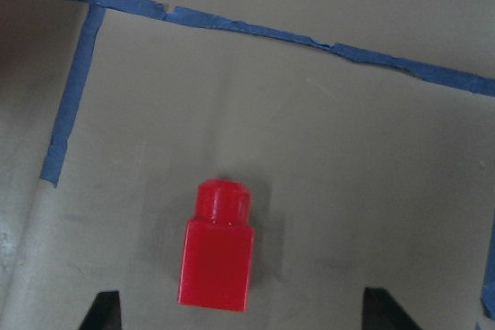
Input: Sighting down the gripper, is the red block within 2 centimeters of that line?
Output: yes
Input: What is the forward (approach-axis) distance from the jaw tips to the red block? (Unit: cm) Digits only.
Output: 2.8
